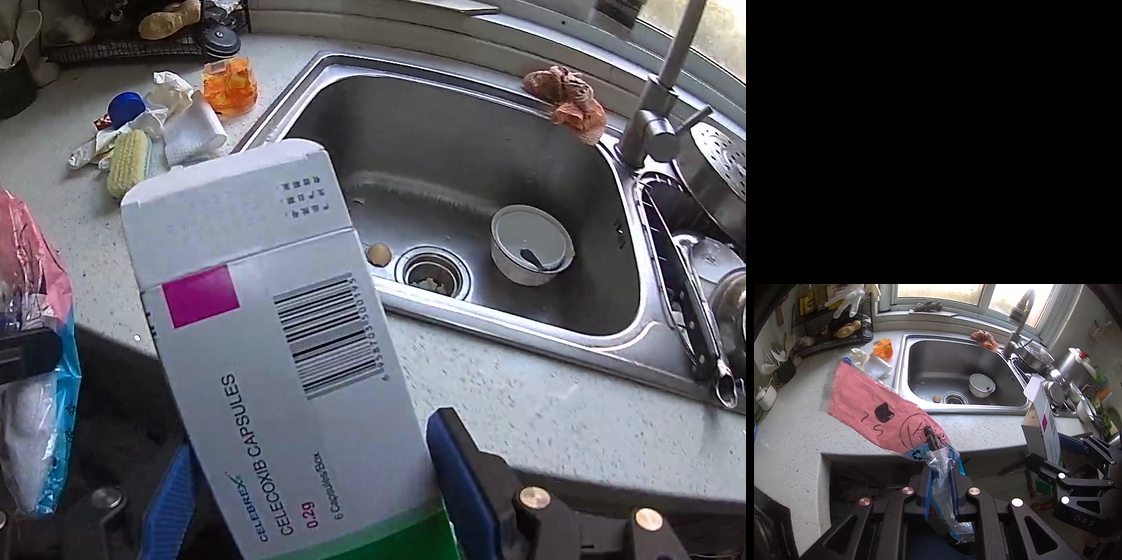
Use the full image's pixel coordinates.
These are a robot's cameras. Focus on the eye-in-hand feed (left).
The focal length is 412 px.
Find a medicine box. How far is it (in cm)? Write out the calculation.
Position in the image: (278, 362)
Edges: (184, 424), (395, 351)
Span in pixels = √((395 - 184)² + (424 - 351)²) = 223 px
Actual span ≈ 5.1 cm
Depth = focal length × actual span / span in pixels = 412 × 5.1 / 223 = 9.4 cm
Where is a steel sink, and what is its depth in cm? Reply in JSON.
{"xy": [455, 143], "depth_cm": 53.7}
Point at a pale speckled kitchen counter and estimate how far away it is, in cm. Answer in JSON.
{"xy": [557, 389], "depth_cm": 24.5}
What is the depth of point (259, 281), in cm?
9.0
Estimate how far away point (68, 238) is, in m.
0.327
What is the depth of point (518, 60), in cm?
47.8
